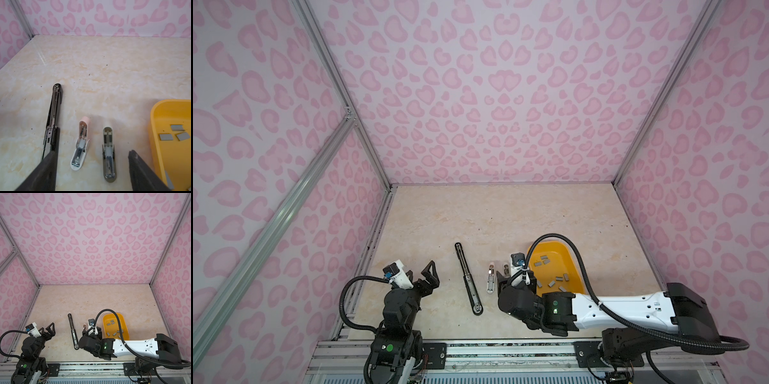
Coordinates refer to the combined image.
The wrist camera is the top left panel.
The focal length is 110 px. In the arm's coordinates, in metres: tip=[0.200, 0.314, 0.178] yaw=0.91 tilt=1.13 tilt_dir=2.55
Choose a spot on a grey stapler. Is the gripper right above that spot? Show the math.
Grey stapler: at (108, 153)
Going straight down, the gripper lands at: (101, 173)
Offset right in the image ≈ 0.019 m
Offset up in the image ≈ 0.030 m
Image right, in the arm's axes = (cos(yaw), sin(yaw)) = (cos(0.91), sin(0.91)) = (0.614, 0.790)
Image up, in the arm's axes = (-sin(yaw), cos(yaw)) = (-0.790, 0.614)
Move = offset right · image right + offset up · image up = 0.019 · (0.614, 0.790) + 0.030 · (-0.790, 0.614) = (-0.012, 0.033) m
Goal = tip + move = (0.200, 0.314) + (-0.012, 0.033) = (0.188, 0.347) m
Length of the move = √((-0.012)² + 0.033²) = 0.035 m
Lined up (within 0.02 m)? 0.035 ≥ 0.02, so no
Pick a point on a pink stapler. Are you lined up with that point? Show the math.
Pink stapler: at (80, 145)
Going straight down, the gripper lands at: (101, 173)
Offset right in the image ≈ -0.043 m
Offset up in the image ≈ 0.049 m
Image right, in the arm's axes = (cos(yaw), sin(yaw)) = (cos(0.91), sin(0.91)) = (0.614, 0.790)
Image up, in the arm's axes = (-sin(yaw), cos(yaw)) = (-0.790, 0.614)
Move = offset right · image right + offset up · image up = -0.043 · (0.614, 0.790) + 0.049 · (-0.790, 0.614) = (-0.065, -0.004) m
Goal = tip + move = (0.200, 0.314) + (-0.065, -0.004) = (0.135, 0.310) m
Length of the move = √((-0.065)² + (-0.004)²) = 0.065 m
Lined up (within 0.02 m)? 0.065 ≥ 0.02, so no
